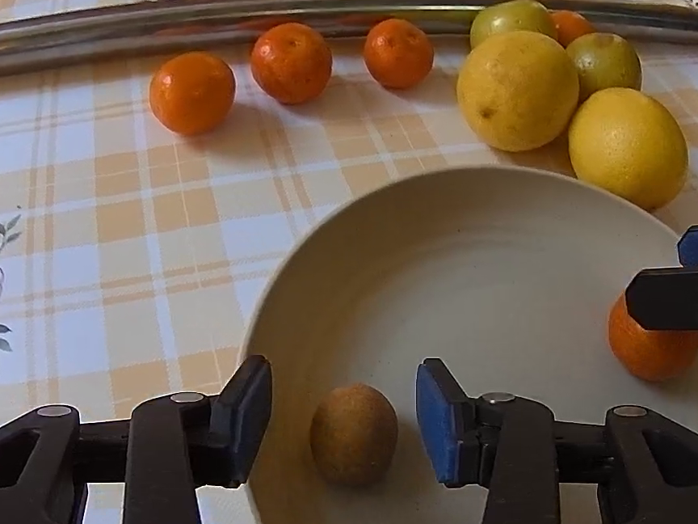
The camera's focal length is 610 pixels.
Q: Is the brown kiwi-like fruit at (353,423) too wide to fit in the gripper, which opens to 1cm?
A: Yes
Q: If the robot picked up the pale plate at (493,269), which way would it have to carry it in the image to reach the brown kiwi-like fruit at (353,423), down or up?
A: Down
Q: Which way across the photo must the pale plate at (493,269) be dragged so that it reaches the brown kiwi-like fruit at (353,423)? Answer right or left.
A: Left
